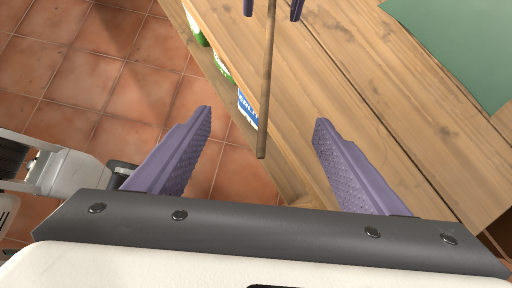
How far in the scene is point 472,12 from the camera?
1.421 ft

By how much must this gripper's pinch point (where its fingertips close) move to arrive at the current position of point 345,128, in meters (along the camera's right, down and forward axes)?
(0.128, -0.006, 0.152)

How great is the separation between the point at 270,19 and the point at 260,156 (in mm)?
168

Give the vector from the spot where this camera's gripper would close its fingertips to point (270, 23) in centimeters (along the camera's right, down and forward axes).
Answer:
(1.1, -12.6, 7.6)

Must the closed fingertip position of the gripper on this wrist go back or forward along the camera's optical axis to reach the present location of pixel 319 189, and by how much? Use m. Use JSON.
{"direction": "forward", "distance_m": 0.125}

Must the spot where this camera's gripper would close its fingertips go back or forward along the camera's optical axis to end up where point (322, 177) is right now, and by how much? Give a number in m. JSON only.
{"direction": "forward", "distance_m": 0.129}

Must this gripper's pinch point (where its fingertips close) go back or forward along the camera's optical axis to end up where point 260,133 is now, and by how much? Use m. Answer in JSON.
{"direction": "forward", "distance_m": 0.039}

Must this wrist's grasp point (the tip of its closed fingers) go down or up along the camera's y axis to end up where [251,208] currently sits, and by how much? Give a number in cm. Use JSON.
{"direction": "down", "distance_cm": 3.8}

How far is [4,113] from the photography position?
1.235 metres

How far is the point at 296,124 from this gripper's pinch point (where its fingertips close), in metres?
0.159

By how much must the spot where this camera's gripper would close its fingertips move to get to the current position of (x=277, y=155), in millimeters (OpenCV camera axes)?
(80, 63, 754)

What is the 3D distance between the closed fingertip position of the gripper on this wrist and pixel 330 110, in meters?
0.195

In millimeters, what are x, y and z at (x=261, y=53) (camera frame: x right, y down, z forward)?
(9, -146, 387)

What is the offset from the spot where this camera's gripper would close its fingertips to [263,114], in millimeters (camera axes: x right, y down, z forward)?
(2, -14, 44)

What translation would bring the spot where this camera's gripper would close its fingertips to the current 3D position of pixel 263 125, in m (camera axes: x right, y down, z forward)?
(0.002, -0.002, 0.041)

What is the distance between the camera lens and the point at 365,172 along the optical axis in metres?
0.126

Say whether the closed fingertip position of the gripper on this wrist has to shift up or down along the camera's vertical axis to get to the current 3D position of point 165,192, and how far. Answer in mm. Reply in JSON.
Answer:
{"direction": "down", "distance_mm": 38}

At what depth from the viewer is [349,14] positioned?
419mm

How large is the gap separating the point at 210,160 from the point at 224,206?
3.841ft
